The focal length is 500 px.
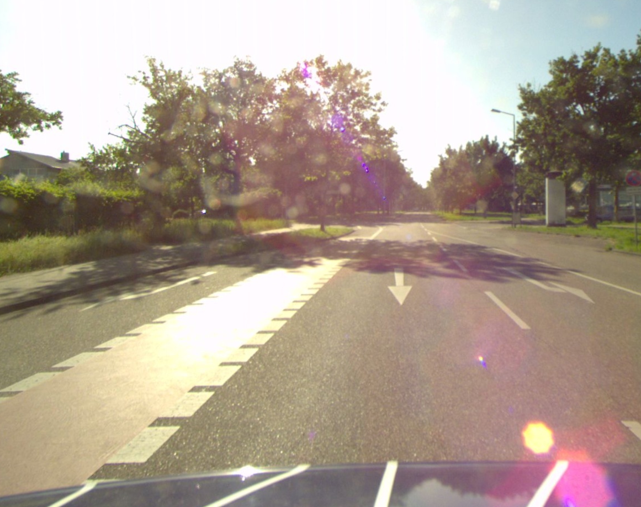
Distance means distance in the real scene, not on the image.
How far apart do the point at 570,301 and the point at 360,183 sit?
226 ft

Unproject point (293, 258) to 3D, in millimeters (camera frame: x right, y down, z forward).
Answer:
(-754, 131, 18157)

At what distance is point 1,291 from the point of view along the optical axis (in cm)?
1178

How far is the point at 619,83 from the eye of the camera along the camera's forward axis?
78.2ft

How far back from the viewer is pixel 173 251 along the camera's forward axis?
20885 millimetres

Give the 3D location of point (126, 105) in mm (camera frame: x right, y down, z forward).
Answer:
(-8769, -6996, 24601)

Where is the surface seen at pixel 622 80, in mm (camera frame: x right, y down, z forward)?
(15780, -8918, 23364)

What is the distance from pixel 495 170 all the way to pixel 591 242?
38.0 meters

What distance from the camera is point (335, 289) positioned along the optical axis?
10.9 metres

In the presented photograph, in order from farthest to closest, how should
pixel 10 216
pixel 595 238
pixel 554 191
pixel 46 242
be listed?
pixel 554 191, pixel 595 238, pixel 10 216, pixel 46 242

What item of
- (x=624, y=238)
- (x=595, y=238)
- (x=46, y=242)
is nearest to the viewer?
(x=46, y=242)

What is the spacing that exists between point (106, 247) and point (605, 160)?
22934 millimetres

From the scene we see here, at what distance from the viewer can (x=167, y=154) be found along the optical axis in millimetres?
26231

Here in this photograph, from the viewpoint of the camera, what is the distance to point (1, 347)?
7596 mm

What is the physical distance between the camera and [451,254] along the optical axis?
1743 cm

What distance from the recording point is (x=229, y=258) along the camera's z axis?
61.8 feet

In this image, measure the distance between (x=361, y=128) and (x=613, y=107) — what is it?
1378 centimetres

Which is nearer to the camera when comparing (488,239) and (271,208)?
(488,239)

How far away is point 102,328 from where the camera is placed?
8318 millimetres

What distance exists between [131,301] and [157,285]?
2.23 m

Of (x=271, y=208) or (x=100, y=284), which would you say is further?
(x=271, y=208)

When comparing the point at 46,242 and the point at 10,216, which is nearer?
the point at 46,242

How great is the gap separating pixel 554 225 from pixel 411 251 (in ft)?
67.0
